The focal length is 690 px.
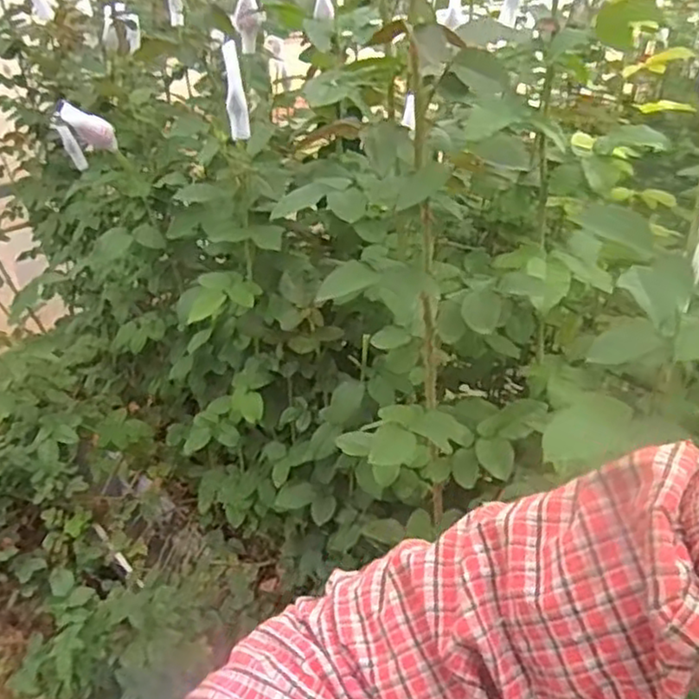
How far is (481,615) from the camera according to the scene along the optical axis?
10.35 inches

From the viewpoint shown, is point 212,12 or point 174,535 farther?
point 174,535

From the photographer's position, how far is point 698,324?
1.209 feet

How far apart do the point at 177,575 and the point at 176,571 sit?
15mm

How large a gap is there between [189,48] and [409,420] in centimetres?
67.0

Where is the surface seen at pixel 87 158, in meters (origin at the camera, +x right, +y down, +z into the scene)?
(-0.453, -0.330, 1.199)

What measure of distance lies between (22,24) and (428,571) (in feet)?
5.417

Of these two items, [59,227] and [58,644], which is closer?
[58,644]

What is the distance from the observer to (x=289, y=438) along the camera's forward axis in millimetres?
990

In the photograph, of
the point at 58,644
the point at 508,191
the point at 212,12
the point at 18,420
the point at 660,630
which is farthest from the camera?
the point at 18,420

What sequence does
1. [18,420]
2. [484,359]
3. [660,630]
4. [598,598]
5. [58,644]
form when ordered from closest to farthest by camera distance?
[660,630]
[598,598]
[484,359]
[58,644]
[18,420]

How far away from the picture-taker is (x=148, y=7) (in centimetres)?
148.8

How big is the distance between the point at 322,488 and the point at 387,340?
344 mm

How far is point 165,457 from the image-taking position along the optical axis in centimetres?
146.9

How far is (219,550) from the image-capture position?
1408 mm

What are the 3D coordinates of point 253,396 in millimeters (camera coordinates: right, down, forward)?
(-127, 63, 918)

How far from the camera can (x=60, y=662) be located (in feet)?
4.079

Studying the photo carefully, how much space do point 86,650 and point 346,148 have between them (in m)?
1.024

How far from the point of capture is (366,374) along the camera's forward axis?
31.02 inches

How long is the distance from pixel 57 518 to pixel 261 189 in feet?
3.518

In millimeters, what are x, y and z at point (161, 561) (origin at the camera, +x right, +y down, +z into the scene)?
(-391, 439, 1435)

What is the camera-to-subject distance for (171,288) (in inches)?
42.92

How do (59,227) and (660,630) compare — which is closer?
(660,630)
